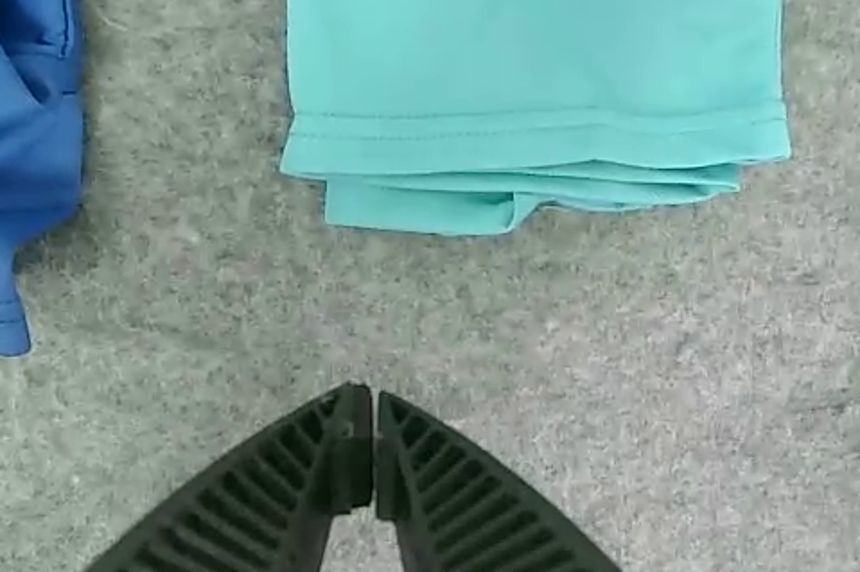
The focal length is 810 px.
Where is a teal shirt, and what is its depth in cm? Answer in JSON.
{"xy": [541, 26], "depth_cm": 23.7}
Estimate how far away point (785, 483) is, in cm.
29.9
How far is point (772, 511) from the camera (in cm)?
30.1
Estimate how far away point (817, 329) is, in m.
0.290
